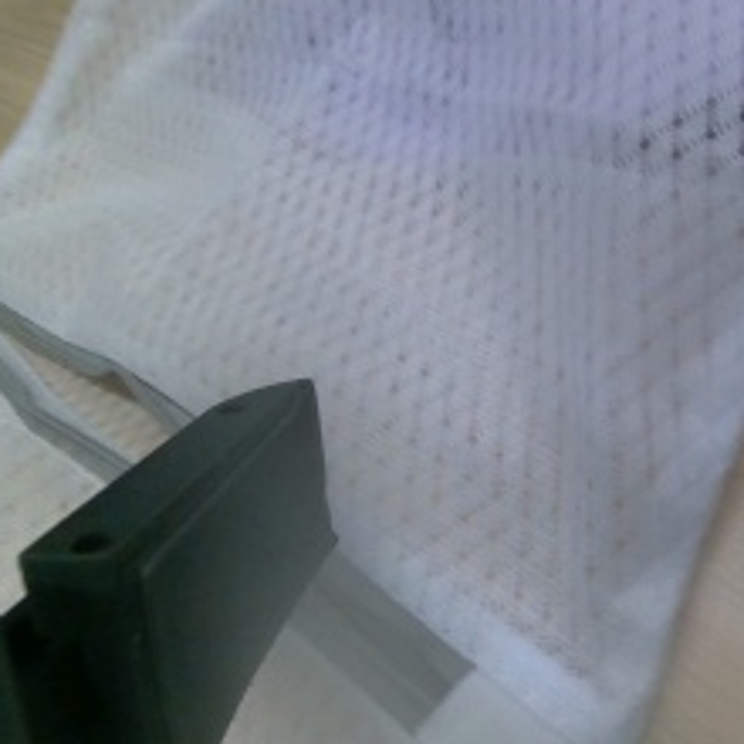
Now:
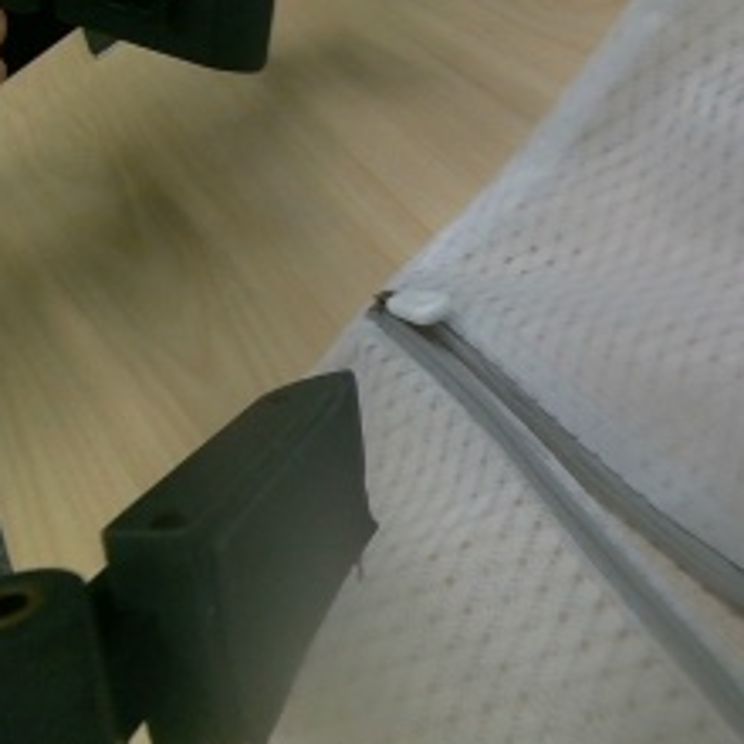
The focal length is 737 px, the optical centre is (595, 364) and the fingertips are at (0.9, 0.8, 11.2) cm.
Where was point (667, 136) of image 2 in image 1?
[114, 107]
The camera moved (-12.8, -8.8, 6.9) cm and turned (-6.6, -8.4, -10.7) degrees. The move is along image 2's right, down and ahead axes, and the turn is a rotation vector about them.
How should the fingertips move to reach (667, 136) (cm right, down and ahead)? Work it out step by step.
Same point in image 1: (114, 107)
Lens distortion: small
Without the rotation = (114, 107) rotated by (6.6, 8.4, 10.7) degrees = (295, -43)
Parallax in x = 295 − 667 = -372 px
Pixels from centre = 295 − 595 = -300 px
Depth = (focal length × move right − pixels from centre × move ahead) / parallax = (737 × (-12.8) − (-300) × 6.9) / (-372) = (-9433.6 − (-2070)) / (-372) = -7363.6 / (-372) = 19.8 cm
Right of the camera = (x − centre x) × depth / focal length = (667 − 595) × 19.8 / 737 = 1.9 cm
Down from the camera = (y − centre y) × depth / focal length = (136 − 364) × 19.8 / 737 = -6.1 cm
From the fingertips = (right, down, depth) − fingertips = (1.9, -6.1, 19.8) − (0.9, 0.8, 11.2) = (1.0, -6.9, 8.6) cm
Between the fingers? no
